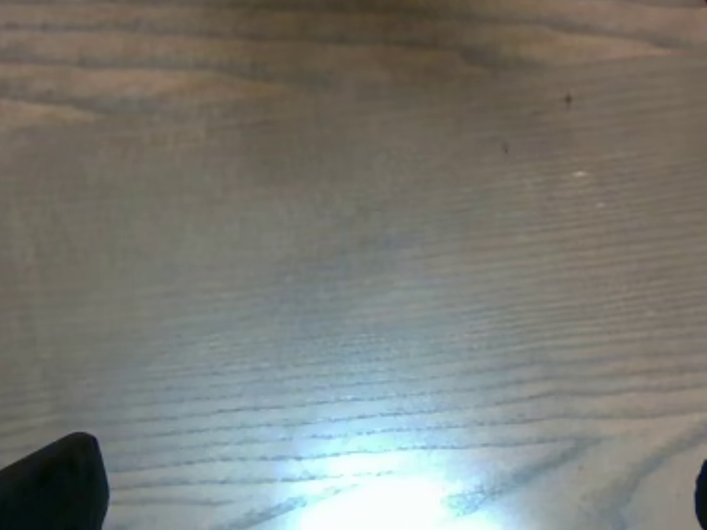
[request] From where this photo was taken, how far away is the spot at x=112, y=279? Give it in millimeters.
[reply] roughly 281 mm
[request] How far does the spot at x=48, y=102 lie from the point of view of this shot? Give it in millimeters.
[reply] roughly 276 mm
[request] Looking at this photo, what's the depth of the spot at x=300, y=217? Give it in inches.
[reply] roughly 11.2 in
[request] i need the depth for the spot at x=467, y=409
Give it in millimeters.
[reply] roughly 291 mm
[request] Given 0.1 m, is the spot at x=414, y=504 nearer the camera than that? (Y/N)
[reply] N
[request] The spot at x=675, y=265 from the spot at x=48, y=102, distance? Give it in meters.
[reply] roughly 0.297 m
